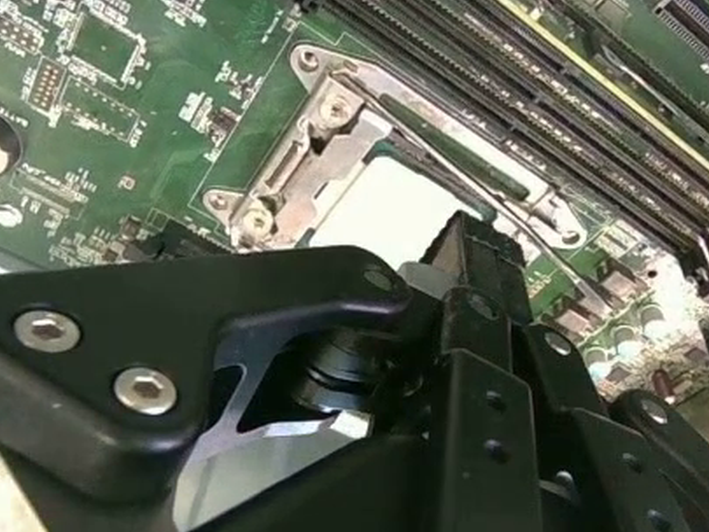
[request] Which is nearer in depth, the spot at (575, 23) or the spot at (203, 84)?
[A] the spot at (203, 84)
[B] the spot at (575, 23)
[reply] [B] the spot at (575, 23)
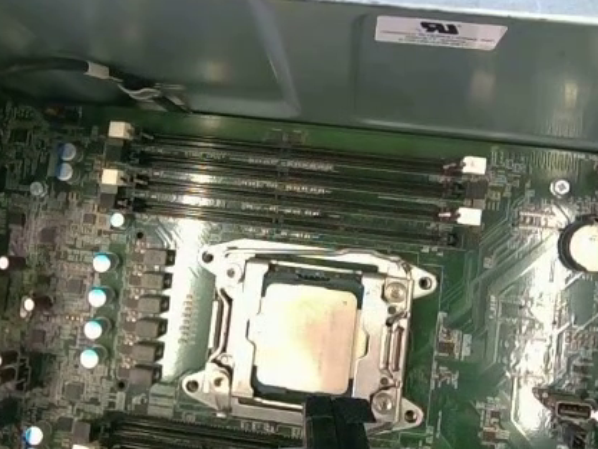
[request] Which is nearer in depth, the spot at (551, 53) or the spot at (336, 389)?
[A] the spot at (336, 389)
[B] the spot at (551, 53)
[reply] [B] the spot at (551, 53)
